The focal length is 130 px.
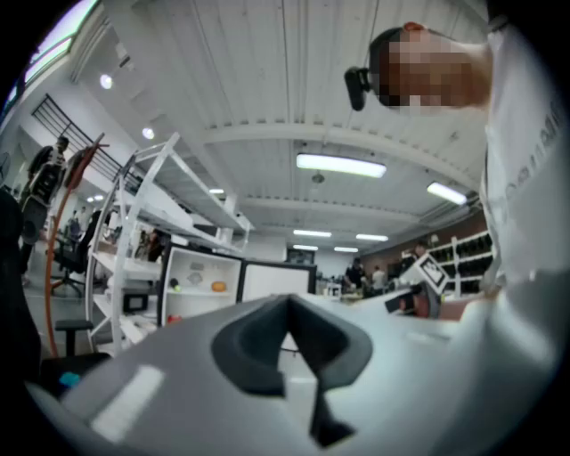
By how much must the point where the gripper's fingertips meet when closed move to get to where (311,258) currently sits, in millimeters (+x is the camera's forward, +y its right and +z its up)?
(5223, 988, -1202)

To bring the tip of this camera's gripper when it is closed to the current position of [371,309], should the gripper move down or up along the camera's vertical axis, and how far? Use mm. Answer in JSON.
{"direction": "down", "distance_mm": 57}

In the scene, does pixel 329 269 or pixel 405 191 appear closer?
pixel 405 191

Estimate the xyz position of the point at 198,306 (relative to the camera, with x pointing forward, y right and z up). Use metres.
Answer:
(0.643, -0.525, -0.468)

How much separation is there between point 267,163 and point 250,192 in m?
1.12

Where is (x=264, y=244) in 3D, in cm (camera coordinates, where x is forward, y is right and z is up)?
(533.9, -88.0, -66.8)

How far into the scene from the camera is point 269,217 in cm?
440.9

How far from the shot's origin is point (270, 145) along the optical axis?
1.78 metres

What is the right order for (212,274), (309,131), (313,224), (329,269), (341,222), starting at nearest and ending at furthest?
(212,274) → (309,131) → (341,222) → (313,224) → (329,269)

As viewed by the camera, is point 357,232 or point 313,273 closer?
point 313,273

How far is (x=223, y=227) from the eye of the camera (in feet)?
8.14

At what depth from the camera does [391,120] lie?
1084 millimetres

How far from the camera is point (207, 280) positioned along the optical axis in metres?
0.76

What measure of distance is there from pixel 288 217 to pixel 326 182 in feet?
6.60

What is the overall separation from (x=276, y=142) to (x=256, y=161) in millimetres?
549

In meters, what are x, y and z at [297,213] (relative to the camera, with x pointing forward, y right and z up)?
(3.883, 0.299, 0.429)

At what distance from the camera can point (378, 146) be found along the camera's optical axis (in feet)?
4.31

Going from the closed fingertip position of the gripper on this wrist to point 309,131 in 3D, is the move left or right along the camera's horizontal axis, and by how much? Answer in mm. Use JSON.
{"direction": "right", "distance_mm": 257}

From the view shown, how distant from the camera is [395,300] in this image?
0.467 ft

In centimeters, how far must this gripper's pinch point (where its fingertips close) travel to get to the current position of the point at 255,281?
63.7

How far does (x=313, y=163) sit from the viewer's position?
5.198 ft

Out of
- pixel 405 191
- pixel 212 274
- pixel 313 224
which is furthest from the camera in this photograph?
pixel 313 224

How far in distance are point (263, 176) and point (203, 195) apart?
1446 millimetres

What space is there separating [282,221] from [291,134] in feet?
11.05

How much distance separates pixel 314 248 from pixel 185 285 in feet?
16.42

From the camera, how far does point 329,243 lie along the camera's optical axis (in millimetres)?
5199
